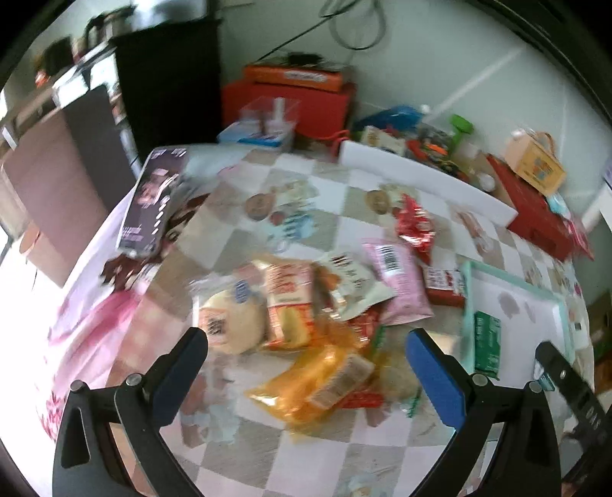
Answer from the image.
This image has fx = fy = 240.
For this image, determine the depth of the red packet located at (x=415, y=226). 10.1 inches
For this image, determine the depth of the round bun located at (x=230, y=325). 7.1 inches
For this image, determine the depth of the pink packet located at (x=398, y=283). 9.0 inches
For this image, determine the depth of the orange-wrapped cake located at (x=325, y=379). 6.0 inches
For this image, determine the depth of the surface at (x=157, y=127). 13.2 inches
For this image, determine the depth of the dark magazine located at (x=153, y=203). 10.1 inches
